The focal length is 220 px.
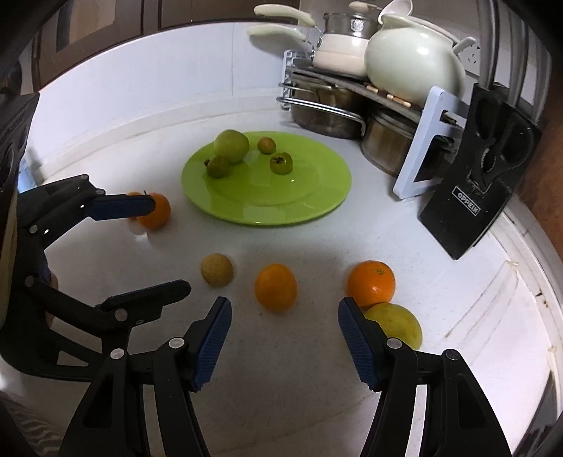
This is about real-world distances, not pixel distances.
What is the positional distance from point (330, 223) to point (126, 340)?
21.3 centimetres

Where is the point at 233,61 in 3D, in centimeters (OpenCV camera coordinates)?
(-11.9, -41.3, 35.9)

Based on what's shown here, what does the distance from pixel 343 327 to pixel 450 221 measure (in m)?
0.208

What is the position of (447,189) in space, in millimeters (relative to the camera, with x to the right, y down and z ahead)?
(195, -63, 202)

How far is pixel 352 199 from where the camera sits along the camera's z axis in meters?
0.264

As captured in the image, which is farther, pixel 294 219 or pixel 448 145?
pixel 448 145

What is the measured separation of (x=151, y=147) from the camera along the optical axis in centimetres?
33.9

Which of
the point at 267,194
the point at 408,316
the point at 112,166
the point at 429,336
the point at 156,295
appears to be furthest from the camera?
the point at 112,166

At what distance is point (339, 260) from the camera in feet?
0.664

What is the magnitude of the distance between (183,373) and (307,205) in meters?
0.195

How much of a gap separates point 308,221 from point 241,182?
100 mm

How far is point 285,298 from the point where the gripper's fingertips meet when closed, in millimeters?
20

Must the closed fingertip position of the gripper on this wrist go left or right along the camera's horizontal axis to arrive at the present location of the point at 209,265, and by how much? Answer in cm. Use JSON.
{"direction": "left", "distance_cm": 6.1}

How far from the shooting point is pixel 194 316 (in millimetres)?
156

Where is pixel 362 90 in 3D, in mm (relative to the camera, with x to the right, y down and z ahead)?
(110, -213, 237)

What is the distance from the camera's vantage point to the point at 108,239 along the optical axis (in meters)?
0.194

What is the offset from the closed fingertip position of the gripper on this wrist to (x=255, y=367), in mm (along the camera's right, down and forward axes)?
(-22, 54, 6)

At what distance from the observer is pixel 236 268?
0.188 metres

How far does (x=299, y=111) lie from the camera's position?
382 mm

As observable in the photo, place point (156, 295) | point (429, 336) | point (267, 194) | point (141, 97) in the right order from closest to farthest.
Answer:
point (156, 295), point (429, 336), point (267, 194), point (141, 97)

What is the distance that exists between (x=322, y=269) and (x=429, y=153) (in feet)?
0.801

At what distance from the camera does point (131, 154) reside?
1.058 feet

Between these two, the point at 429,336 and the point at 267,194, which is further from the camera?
the point at 267,194

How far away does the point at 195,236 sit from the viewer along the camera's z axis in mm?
207

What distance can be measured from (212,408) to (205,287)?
0.101m

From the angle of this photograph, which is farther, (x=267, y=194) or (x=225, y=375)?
(x=267, y=194)

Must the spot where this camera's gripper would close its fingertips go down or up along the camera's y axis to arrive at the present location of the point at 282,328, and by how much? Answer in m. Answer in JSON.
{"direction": "down", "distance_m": 0.030}
